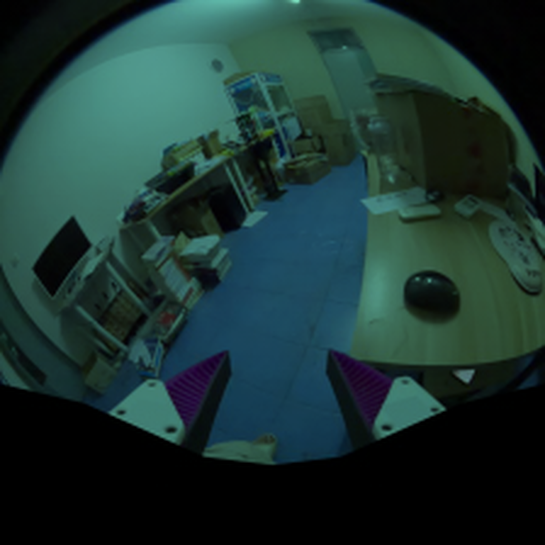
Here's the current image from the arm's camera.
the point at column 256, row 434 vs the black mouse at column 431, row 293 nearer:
The black mouse at column 431, row 293.
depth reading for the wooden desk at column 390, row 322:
26.9 cm.
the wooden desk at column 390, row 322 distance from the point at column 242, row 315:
114.2 cm.
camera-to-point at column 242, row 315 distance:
133.1 cm.
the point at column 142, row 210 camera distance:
127.8 cm.
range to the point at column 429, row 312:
24.9 cm.
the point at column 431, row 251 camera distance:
32.4 cm.
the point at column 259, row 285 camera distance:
148.1 cm.
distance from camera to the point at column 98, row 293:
133.8 cm.
